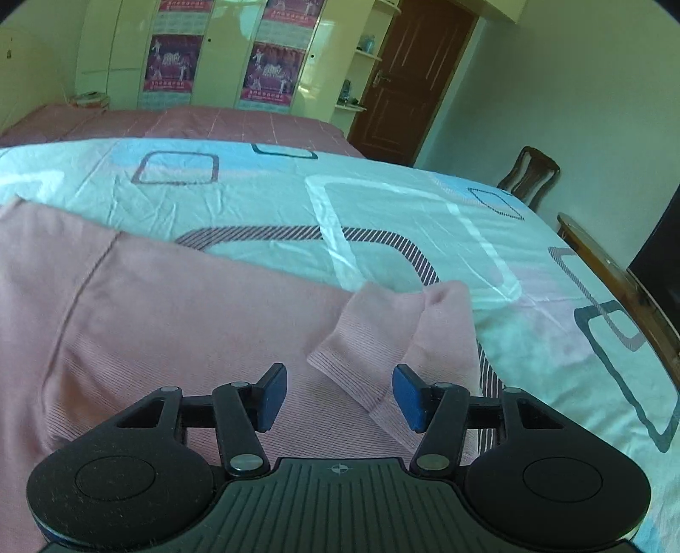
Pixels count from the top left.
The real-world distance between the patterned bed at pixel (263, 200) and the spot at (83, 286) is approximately 21 cm.
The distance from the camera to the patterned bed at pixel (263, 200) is 33 cm.
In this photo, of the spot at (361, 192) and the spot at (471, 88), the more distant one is the spot at (471, 88).
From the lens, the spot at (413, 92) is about 265 cm away.
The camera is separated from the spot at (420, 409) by 10 cm.
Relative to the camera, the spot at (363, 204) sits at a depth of 39 cm.
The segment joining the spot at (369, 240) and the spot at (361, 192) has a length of 12 cm.
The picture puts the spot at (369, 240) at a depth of 33 cm.
